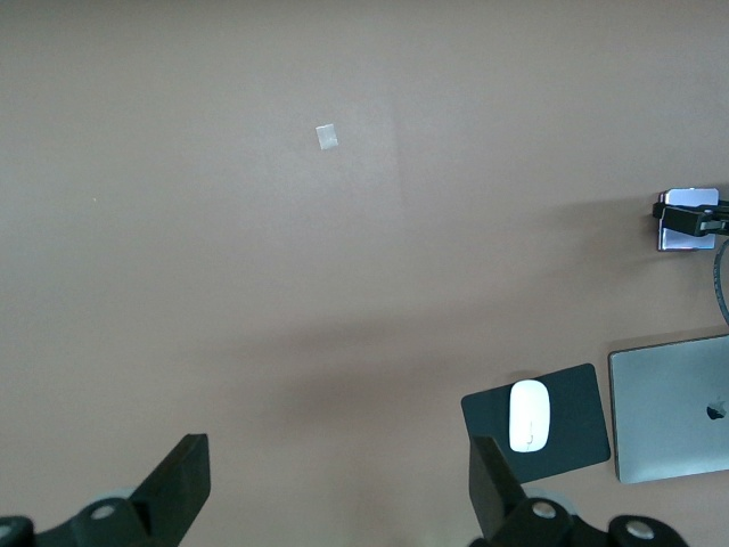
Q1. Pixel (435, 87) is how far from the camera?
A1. Around 593 millimeters.

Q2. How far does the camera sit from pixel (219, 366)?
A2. Maybe 636 millimeters.

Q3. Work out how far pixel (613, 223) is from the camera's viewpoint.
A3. It's about 628 millimeters away.

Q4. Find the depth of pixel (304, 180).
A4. 605 millimeters from the camera.

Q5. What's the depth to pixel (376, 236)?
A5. The camera is 619 millimeters from pixel (376, 236).

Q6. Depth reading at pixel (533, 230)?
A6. It's roughly 625 millimeters from the lens.

